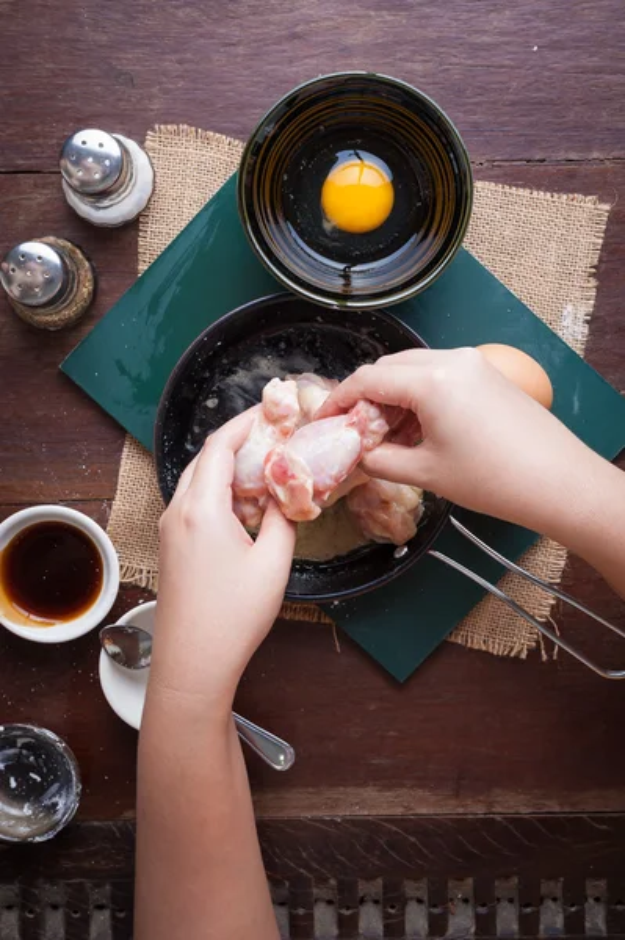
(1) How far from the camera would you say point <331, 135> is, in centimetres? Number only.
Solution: 85.5
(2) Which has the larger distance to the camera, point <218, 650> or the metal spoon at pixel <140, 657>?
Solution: metal spoon at pixel <140, 657>
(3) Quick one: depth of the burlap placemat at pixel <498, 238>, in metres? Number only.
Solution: 0.879
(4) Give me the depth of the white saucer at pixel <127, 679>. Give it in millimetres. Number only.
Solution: 880
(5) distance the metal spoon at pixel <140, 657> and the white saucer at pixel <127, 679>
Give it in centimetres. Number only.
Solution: 1.9
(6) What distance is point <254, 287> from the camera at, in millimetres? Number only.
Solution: 879
